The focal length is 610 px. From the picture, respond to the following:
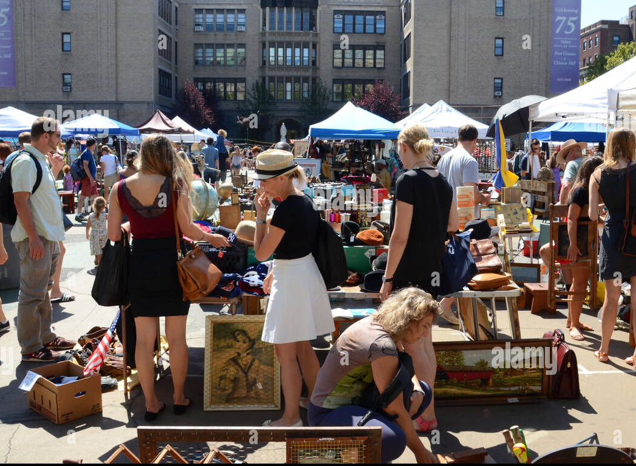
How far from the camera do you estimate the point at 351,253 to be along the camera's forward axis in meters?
5.73

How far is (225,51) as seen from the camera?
55.5 m

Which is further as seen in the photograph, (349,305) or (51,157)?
(349,305)

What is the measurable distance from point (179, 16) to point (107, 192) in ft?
148

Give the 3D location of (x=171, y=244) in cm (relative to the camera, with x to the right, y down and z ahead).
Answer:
(-101, 8, 428)

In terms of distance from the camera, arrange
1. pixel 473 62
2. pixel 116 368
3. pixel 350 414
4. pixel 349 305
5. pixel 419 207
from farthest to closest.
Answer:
pixel 473 62, pixel 349 305, pixel 116 368, pixel 419 207, pixel 350 414

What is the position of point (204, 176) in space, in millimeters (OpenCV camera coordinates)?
(-3534, -1768, 19371)

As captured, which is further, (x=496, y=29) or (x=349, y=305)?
(x=496, y=29)

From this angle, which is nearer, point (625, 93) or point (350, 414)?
point (350, 414)

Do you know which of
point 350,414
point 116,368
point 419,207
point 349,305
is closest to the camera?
point 350,414

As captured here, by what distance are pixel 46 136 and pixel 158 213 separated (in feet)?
6.33

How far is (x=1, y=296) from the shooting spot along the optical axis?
26.1 feet

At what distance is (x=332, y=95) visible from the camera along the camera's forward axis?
5483 cm

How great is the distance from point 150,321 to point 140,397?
945 millimetres

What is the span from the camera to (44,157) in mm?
5683

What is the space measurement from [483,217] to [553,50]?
44.3 metres

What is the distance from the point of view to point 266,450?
13.0ft

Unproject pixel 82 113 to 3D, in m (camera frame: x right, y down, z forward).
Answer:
(-17.92, -9.13, 47.61)

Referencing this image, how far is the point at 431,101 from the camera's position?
1903 inches

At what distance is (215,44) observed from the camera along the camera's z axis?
55.4m

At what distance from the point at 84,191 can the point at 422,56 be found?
3812cm

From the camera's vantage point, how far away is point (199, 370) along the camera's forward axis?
5497 mm

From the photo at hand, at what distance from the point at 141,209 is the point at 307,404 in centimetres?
187
